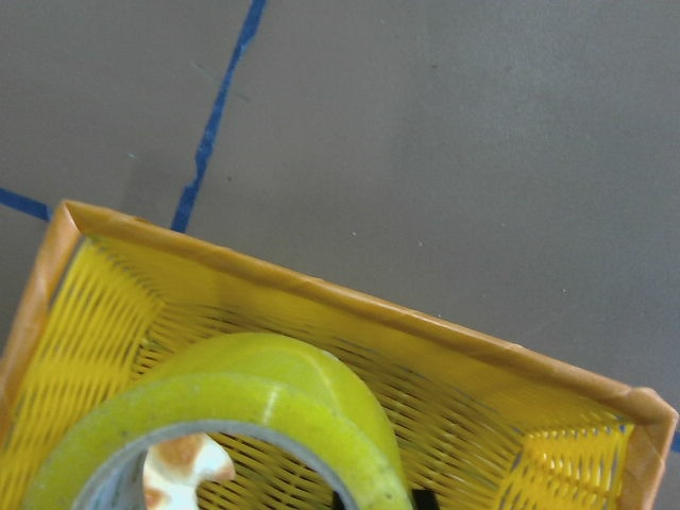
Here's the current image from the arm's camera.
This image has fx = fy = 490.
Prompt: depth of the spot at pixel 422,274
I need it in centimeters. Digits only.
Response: 27.7

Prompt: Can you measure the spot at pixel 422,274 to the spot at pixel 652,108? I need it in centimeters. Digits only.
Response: 15.4

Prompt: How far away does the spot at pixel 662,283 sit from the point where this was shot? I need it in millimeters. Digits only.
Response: 258

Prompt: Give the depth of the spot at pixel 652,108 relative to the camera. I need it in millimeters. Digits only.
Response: 267

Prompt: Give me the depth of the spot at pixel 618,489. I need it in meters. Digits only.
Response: 0.198

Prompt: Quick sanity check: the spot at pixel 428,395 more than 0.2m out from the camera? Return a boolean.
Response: true

